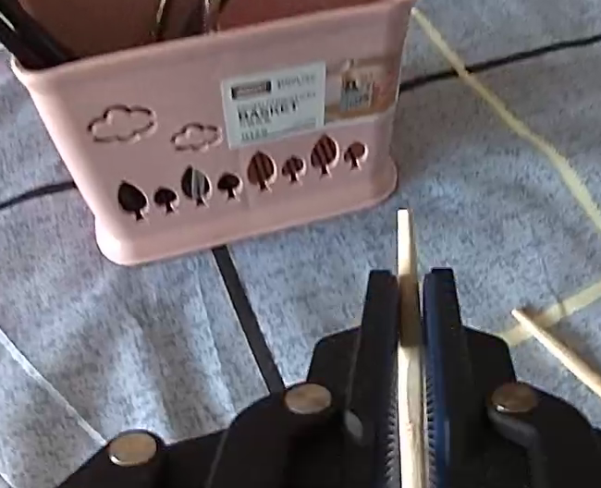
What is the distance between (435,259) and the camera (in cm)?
24.8

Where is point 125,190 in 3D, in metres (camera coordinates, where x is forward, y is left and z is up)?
(0.226, 0.072, 0.019)

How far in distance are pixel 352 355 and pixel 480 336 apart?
0.023 meters

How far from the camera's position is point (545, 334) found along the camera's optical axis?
0.221 meters

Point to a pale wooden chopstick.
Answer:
[416, 474]

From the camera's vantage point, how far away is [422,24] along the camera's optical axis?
34.1 cm

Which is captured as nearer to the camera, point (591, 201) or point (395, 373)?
point (395, 373)

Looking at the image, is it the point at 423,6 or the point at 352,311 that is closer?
the point at 352,311

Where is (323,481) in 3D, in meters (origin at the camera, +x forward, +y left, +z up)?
(0.076, -0.002, -0.034)

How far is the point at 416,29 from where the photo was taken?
0.338 m

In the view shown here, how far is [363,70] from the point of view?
0.204 meters

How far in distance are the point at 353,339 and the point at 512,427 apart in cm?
3.4

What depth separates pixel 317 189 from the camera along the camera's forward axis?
25.6 cm

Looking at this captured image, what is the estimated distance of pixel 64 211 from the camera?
27.2cm

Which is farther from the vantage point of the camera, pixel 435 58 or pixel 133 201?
pixel 435 58

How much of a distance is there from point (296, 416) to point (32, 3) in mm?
182

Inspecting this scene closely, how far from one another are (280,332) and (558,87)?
220 mm

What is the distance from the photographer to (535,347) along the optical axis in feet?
0.720

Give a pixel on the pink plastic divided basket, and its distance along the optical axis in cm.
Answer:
[227,95], 19.7 cm
